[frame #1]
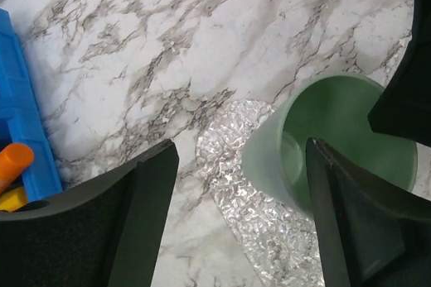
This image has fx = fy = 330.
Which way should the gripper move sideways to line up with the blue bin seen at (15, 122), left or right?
left
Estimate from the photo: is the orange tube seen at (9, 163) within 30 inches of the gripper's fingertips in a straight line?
yes
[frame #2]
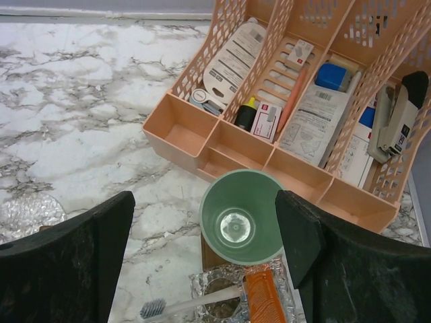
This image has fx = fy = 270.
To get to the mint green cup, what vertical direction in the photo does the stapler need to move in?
down
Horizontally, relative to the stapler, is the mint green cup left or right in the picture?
left
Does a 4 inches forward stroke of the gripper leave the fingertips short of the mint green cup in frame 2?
no
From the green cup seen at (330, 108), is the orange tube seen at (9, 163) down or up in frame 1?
down
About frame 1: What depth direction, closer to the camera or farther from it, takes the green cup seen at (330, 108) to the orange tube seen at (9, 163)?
farther
